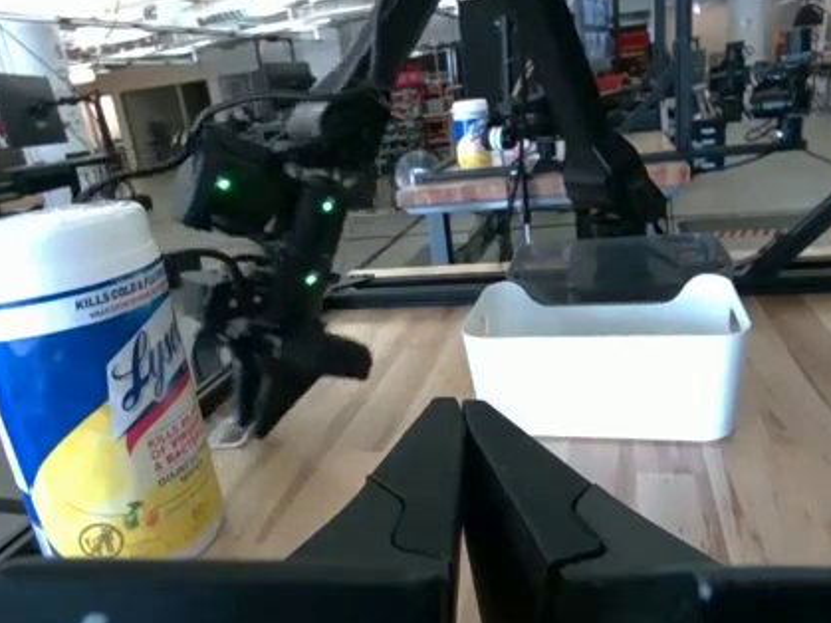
1. Tell me the sideways offset of the white bin at (590, 370) relative to the end effector. Report lengths in metres. Number only. Use signs: + is right.
+0.108
2. find the forward offset of the white bin at (590, 370) from the fingertips along the tool axis
Report lengths in metres. Number only.
0.297
